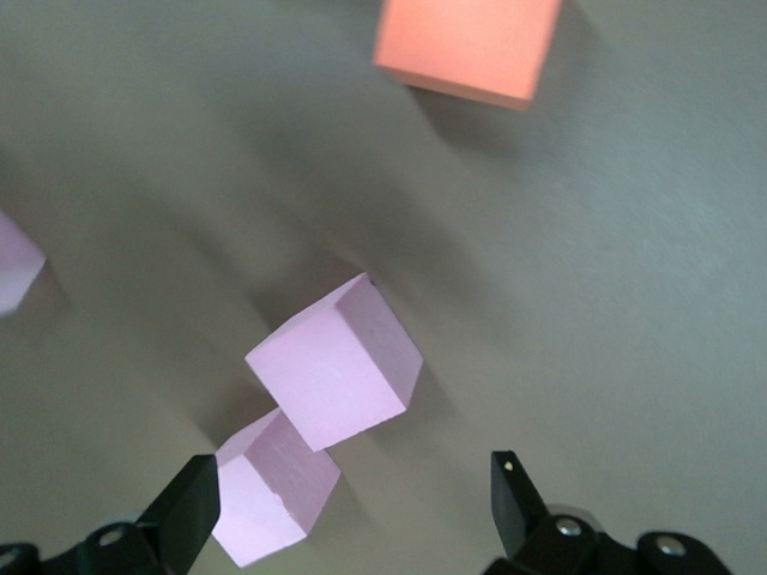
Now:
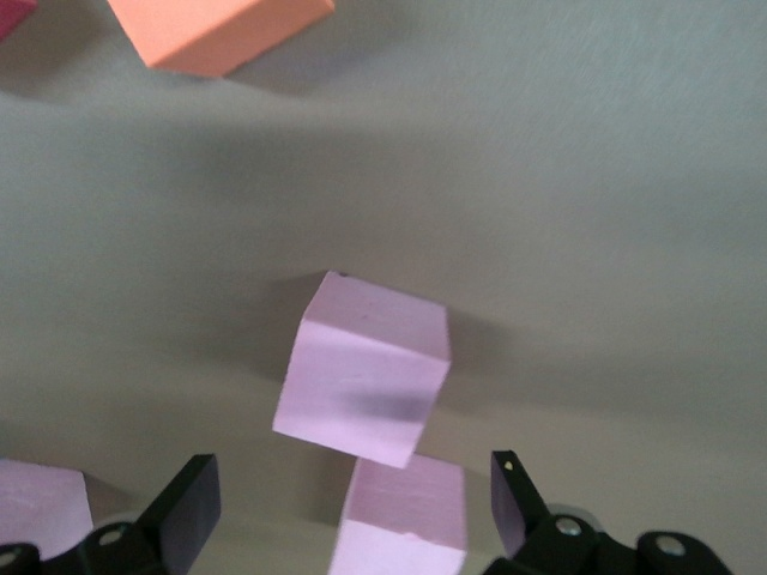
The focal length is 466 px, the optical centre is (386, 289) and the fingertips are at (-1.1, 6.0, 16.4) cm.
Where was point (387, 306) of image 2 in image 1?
[389, 332]
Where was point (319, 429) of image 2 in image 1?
[278, 382]
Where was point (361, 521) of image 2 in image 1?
[250, 462]
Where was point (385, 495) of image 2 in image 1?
[277, 455]
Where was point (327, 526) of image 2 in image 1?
[209, 442]
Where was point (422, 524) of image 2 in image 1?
[290, 495]
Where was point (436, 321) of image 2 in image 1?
[413, 368]
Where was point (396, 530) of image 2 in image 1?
[270, 486]
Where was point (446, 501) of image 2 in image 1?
[316, 490]
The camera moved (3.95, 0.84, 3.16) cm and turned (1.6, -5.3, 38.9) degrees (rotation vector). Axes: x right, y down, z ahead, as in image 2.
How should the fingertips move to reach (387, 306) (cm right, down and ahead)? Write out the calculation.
Match in image 1: (389, 332)
Lens distortion: small
Without the rotation = (389, 332) rotated by (-1.6, 5.3, -38.9) degrees = (460, 319)
Shift in x = 460 - 387 = 73 px
Pixels from centre = 460 - 386 = 74 px
Depth = (focal length · move right - pixels from centre · move ahead) / shift = (466 · 3.95 - 74 · 3.16) / 73 = (1840.7 - 233.84) / 73 = 1606.86 / 73 = 22.0 cm
Right of the camera = (x - centre x) · depth / focal length = (387 - 386) · 22.0 / 466 = 0.0 cm
Down from the camera = (y - centre y) · depth / focal length = (306 - 289) · 22.0 / 466 = 0.8 cm
From the fingertips = (right, down, depth) - fingertips = (0.0, 0.8, 22.0) - (-1.1, 6.0, 16.4) = (1.1, -5.2, 5.6) cm
Between the fingers? no
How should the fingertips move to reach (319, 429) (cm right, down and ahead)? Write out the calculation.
Match in image 1: (278, 382)
Lens distortion: small
Without the rotation = (278, 382) rotated by (-1.6, 5.3, -38.9) degrees = (405, 427)
Shift in x = 405 - 319 = 86 px
Pixels from centre = 405 - 386 = 19 px
Depth = (focal length · move right - pixels from centre · move ahead) / shift = (466 · 3.95 - 19 · 3.16) / 86 = (1840.7 - 60.04) / 86 = 1780.66 / 86 = 20.7 cm
Right of the camera = (x - centre x) · depth / focal length = (319 - 386) · 20.7 / 466 = -3.0 cm
Down from the camera = (y - centre y) · depth / focal length = (429 - 289) · 20.7 / 466 = 6.2 cm
From the fingertips = (right, down, depth) - fingertips = (-3.0, 6.2, 20.7) - (-1.1, 6.0, 16.4) = (-1.9, 0.2, 4.3) cm
Between the fingers? no
